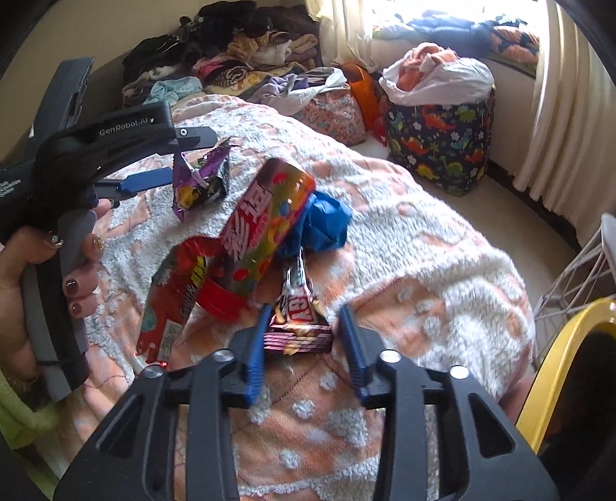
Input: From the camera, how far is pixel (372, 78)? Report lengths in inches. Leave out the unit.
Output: 46
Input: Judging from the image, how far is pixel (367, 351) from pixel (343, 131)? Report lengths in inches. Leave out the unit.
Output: 51
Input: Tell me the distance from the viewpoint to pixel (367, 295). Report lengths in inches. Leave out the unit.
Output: 5
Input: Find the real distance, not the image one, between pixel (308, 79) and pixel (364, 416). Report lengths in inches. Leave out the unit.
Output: 54
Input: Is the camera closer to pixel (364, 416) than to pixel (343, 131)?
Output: yes
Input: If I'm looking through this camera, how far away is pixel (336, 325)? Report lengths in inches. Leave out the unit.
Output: 4
